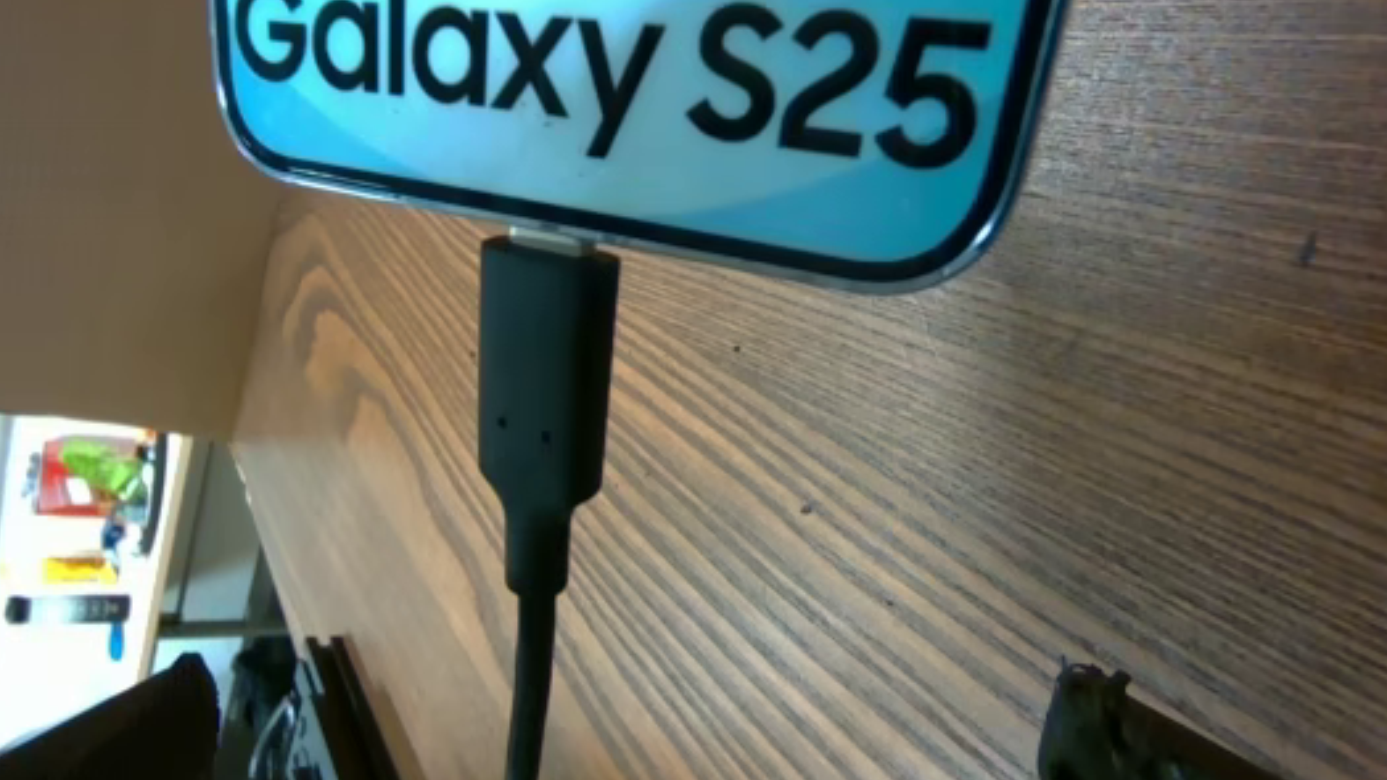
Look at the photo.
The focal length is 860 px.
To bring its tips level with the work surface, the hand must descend 8.7cm.
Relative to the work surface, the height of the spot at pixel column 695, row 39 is 11.1cm.
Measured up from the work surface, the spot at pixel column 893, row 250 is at 9.9cm.
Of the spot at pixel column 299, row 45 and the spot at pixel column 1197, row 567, the spot at pixel column 1197, row 567 is lower.
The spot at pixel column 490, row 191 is 11.6cm above the work surface.
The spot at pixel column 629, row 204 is 11.0cm above the work surface.
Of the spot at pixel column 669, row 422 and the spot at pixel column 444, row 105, the spot at pixel column 669, row 422 is lower.
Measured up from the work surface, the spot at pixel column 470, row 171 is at 11.8cm.
